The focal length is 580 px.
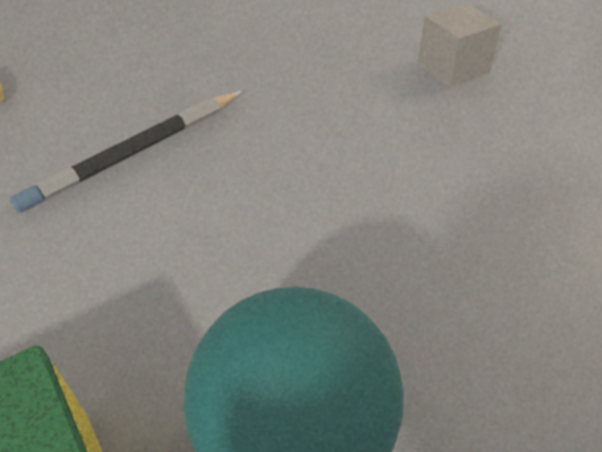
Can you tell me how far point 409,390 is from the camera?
0.18 m

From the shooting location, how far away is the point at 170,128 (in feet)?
0.88

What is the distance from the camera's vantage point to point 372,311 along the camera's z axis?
0.662ft

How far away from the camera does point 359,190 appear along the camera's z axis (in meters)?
0.24

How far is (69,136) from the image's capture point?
0.900 feet

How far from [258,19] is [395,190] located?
166 mm

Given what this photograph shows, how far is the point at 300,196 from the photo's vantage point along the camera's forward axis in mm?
243

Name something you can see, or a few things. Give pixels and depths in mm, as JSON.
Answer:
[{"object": "ball", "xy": [293, 401], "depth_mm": 122}, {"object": "pencil", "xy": [116, 153], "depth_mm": 255}]

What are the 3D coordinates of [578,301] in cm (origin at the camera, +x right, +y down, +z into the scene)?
(9.9, 2.7, 20.3)

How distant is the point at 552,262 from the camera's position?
8.48 inches

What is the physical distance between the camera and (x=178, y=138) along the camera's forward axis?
0.27 m

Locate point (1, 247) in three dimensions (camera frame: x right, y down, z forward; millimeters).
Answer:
(-116, 9, 226)
